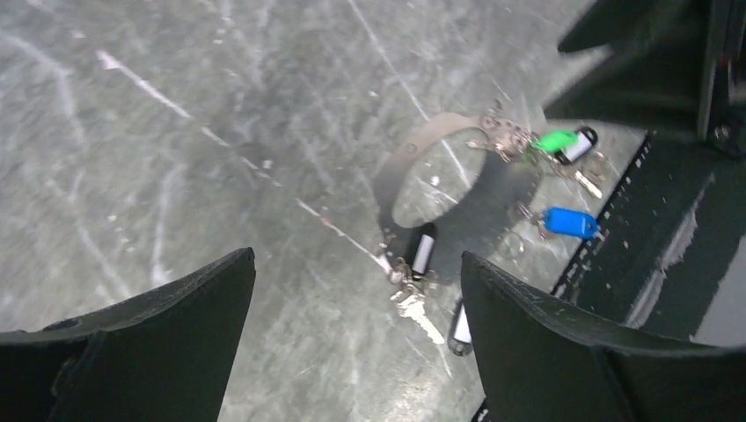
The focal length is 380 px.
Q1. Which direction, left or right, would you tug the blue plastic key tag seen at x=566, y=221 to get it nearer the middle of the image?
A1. Left.

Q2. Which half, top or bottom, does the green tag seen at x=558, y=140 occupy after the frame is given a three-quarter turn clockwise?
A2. Top.

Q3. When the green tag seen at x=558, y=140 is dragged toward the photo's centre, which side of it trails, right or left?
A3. Right.

